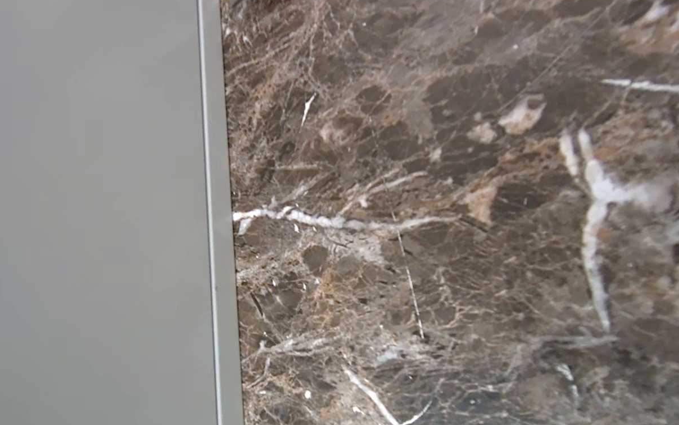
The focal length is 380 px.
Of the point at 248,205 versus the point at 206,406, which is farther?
the point at 248,205

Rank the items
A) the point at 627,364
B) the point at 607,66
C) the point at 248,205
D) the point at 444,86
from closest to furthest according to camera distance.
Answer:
the point at 627,364 → the point at 607,66 → the point at 444,86 → the point at 248,205

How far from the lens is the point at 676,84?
0.534 ft

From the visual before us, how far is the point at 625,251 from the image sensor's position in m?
0.158

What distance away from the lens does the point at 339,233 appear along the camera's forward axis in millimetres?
212

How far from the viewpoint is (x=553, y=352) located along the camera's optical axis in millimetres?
161

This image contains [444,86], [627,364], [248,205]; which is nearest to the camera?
[627,364]

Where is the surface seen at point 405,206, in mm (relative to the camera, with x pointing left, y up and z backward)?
(-30, 2, -198)

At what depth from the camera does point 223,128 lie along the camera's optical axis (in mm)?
264

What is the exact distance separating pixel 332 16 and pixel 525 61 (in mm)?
109

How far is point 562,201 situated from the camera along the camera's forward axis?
6.69 inches

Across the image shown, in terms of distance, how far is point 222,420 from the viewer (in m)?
0.205

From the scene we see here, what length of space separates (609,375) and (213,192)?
212 millimetres

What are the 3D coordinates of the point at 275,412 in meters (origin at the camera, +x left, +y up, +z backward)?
(0.038, -0.109, -0.209)

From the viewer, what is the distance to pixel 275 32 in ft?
0.849

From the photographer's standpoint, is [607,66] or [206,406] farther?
[206,406]

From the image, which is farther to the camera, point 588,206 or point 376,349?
point 376,349

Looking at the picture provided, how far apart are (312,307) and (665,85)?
0.532 ft

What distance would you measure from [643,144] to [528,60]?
0.172 ft

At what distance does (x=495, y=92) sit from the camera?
0.189 meters

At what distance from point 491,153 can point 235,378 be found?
178 millimetres

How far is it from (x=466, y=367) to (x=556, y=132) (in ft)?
0.316

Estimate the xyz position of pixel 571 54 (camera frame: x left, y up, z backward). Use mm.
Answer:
(-88, 57, -179)
